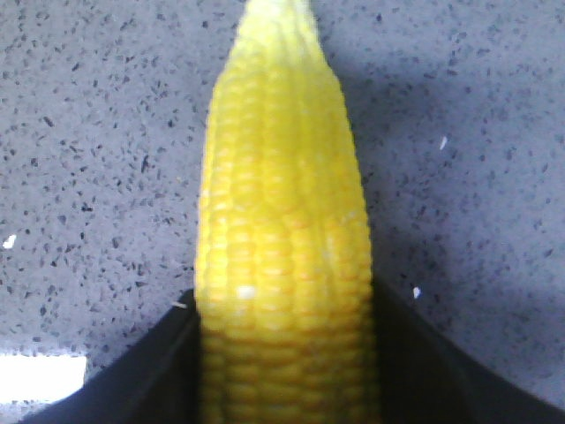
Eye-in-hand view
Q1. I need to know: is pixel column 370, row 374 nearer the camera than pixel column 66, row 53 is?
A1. Yes.

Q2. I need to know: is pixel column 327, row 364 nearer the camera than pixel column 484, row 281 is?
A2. Yes.

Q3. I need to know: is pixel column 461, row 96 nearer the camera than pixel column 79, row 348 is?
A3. No.

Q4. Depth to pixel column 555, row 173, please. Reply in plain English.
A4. The distance between the lens and pixel column 555, row 173 is 6.0 inches.

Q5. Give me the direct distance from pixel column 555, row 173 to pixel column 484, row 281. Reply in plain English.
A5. The distance of pixel column 555, row 173 from pixel column 484, row 281 is about 1.8 inches.

